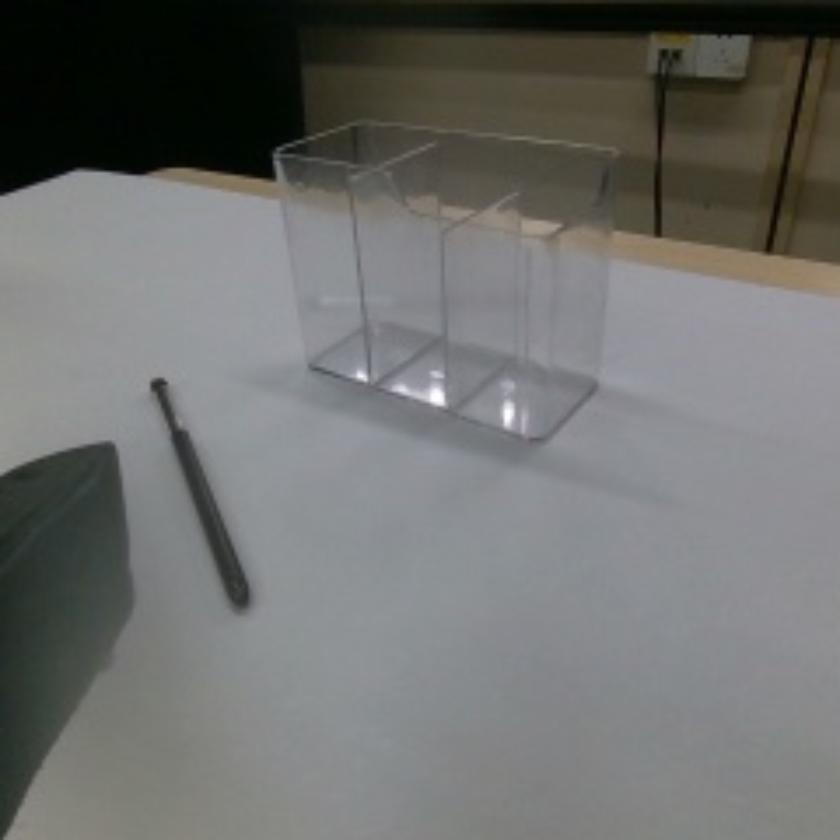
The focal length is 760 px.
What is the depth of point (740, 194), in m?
1.44
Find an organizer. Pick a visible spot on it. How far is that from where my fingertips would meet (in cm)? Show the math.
Where the fingertips would meet: pixel (485, 462), depth ≈ 11.2 cm
Organizer: pixel (449, 222), depth ≈ 27.0 cm
Ahead = object depth − fingertip depth = 27.0 − 11.2 = 15.8 cm
Right of the fingertips ≈ 0.0 cm
Down from the fingertips ≈ -7.6 cm
Total distance = √(ahead² + right² + down²) = √(15.8² + 0.0² + (-7.6)²) = 17.5 cm
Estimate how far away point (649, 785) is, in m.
0.18
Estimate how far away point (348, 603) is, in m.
0.23
